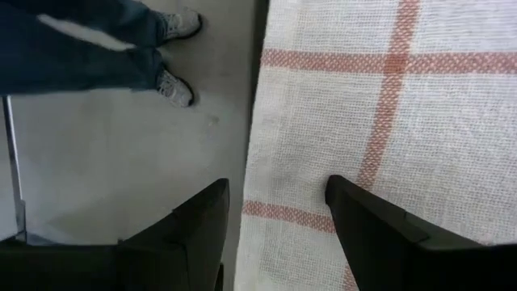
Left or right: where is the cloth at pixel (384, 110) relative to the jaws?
right
